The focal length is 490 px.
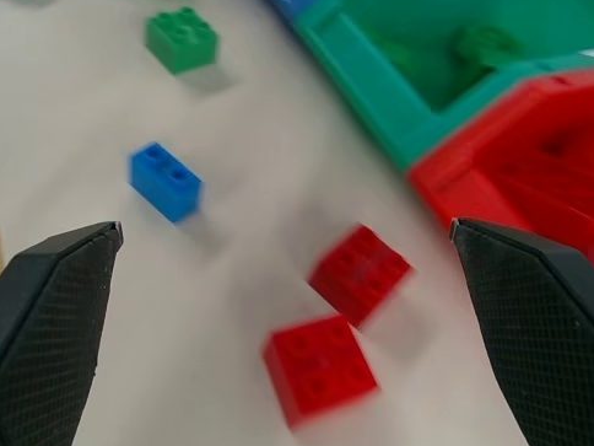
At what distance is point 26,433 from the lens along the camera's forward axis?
2.38 inches

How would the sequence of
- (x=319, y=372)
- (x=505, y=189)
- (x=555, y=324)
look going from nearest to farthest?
(x=555, y=324) < (x=319, y=372) < (x=505, y=189)

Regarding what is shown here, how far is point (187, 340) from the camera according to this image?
0.191 metres

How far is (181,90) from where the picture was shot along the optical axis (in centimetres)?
27.3

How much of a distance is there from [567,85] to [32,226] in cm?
24.8

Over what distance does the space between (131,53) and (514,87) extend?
0.211 meters

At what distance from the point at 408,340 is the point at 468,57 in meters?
0.213

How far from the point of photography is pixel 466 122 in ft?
0.761

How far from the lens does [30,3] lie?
0.952 feet

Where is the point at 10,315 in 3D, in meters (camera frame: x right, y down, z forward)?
(-0.037, 0.012, 0.061)

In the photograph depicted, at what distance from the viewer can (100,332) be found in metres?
0.088

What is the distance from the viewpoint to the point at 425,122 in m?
0.245

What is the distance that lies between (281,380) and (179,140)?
0.134 meters

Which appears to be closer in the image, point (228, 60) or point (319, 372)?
point (319, 372)

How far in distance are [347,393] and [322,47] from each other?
0.631 feet

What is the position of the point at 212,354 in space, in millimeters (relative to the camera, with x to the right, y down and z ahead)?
(-33, 51, 190)

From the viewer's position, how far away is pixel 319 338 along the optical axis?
190 millimetres

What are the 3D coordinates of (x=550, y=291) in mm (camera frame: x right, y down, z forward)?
(37, 10, 74)

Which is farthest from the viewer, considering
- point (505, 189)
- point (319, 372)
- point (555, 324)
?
point (505, 189)

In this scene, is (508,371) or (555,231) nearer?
(508,371)

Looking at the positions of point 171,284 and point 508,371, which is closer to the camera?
point 508,371

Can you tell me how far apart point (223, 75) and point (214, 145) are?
5.9cm

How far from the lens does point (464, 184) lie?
0.234m
